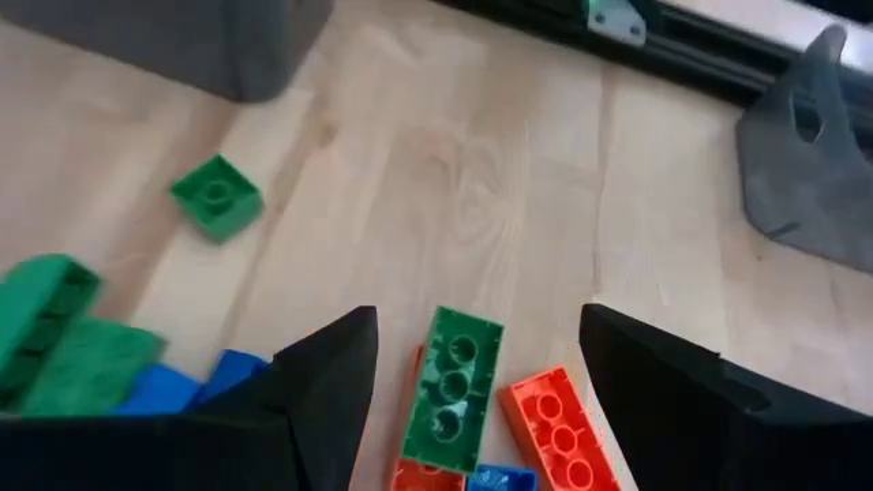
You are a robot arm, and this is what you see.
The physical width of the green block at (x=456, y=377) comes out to 3.2 cm.
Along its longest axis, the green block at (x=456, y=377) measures 6.4 cm.
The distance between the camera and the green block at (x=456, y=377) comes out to 19.0 cm.
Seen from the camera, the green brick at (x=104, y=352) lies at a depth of 18.1 cm.
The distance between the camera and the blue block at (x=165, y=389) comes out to 17.0 cm.
